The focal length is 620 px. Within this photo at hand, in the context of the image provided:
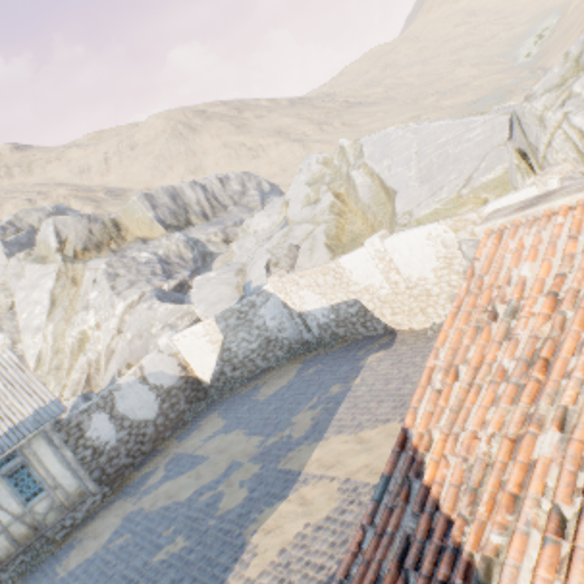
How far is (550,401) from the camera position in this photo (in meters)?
4.28

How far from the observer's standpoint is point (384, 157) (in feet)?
84.4

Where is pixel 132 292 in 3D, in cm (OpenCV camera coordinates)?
(-883, -3, 3535)

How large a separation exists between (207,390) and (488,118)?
15.8 meters

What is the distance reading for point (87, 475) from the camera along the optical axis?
22.4 metres

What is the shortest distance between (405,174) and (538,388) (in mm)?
19536

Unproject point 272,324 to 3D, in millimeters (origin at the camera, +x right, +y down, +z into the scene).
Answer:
(-687, 1301, 25026)

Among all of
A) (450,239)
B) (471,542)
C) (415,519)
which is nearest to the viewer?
(471,542)

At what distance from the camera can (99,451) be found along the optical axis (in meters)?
23.1

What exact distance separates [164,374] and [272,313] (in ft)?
17.0

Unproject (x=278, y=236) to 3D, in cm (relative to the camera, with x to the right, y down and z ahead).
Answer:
(-59, -293, 3211)

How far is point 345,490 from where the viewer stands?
12921 mm

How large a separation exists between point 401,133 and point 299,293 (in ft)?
27.3

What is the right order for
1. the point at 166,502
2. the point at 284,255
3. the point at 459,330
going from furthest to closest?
the point at 284,255 > the point at 166,502 > the point at 459,330

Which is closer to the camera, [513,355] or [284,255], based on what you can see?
[513,355]

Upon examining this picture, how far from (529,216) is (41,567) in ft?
63.9

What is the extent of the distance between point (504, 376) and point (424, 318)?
14164 mm

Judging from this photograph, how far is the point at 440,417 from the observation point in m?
5.14

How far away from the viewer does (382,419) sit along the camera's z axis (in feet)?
49.0

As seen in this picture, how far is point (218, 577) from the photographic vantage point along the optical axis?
42.2ft

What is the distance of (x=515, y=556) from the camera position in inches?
146

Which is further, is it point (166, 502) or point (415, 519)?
point (166, 502)

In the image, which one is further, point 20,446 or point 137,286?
point 137,286
